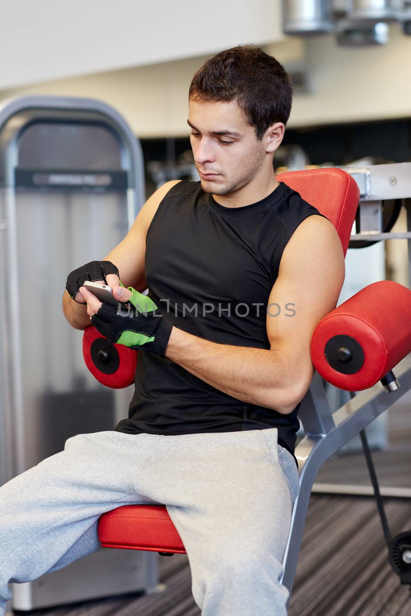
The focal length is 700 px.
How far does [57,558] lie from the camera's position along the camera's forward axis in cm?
114

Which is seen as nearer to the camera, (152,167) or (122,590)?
(122,590)

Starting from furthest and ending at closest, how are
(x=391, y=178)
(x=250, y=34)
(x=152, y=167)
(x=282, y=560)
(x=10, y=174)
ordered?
(x=152, y=167) → (x=250, y=34) → (x=10, y=174) → (x=391, y=178) → (x=282, y=560)

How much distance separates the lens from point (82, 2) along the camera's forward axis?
331 cm

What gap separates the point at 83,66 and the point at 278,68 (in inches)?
95.9

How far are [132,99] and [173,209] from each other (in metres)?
2.61

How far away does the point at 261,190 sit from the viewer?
4.32ft

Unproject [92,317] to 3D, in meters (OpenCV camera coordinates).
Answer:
(-0.19, 0.02, 1.15)

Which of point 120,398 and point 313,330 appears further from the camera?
point 120,398

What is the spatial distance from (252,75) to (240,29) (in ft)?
6.99

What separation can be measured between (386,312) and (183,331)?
346 millimetres

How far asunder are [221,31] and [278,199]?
7.18 ft

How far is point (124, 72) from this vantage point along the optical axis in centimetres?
358

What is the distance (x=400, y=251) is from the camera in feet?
11.1

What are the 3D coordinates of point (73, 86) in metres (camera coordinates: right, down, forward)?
(-0.69, -1.15, 3.62)

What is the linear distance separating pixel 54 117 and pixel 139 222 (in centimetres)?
63

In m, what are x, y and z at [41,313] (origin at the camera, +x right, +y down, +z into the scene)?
(-0.46, 0.01, 1.95)

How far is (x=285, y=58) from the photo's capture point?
365 cm

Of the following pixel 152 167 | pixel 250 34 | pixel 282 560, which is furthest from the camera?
pixel 152 167

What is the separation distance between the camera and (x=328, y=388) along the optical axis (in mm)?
3230

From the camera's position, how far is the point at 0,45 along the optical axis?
11.1 ft

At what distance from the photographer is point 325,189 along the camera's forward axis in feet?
4.67
